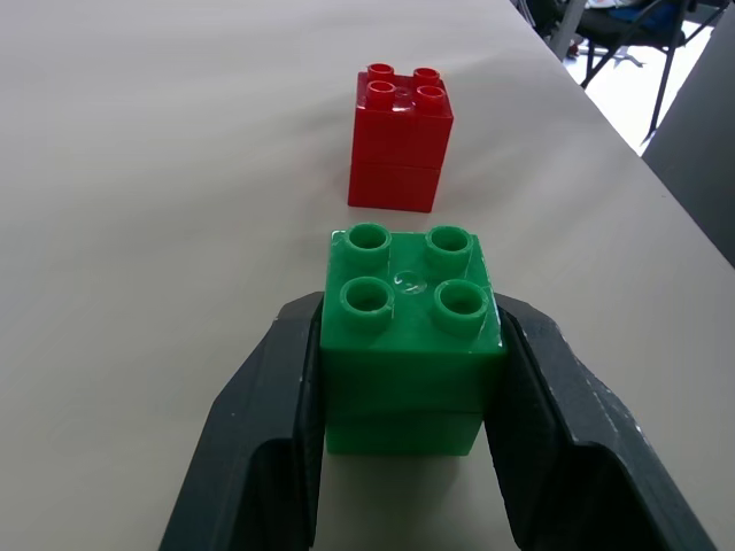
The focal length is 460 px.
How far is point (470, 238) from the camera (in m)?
0.09
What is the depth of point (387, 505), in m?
0.09
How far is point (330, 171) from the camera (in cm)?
18.6
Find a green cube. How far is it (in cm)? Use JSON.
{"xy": [412, 343], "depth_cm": 7.5}
